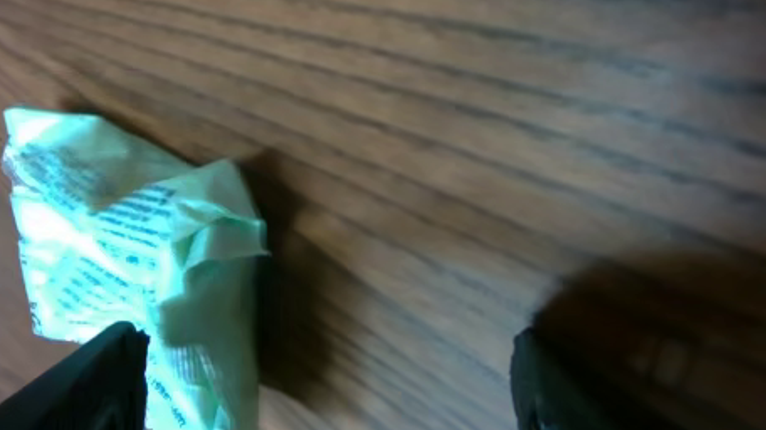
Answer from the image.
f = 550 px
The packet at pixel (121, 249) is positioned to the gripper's left.
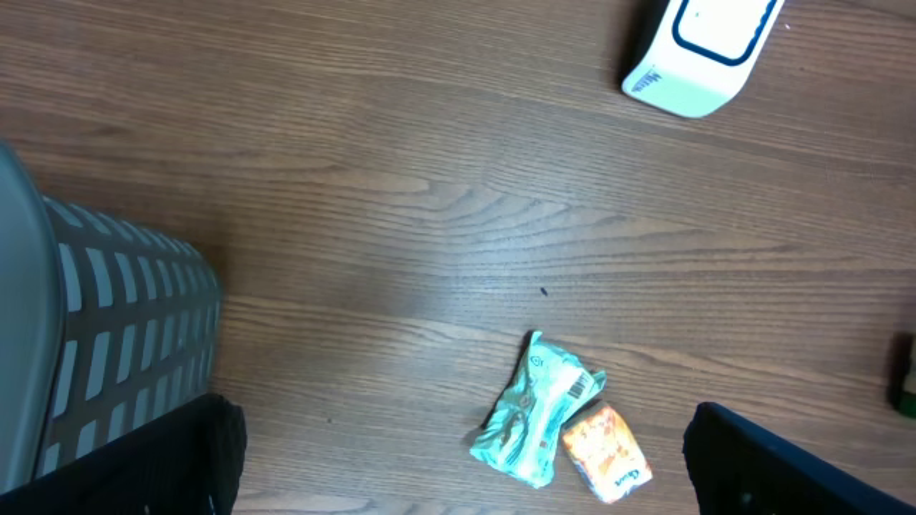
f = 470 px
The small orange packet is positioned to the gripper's right.
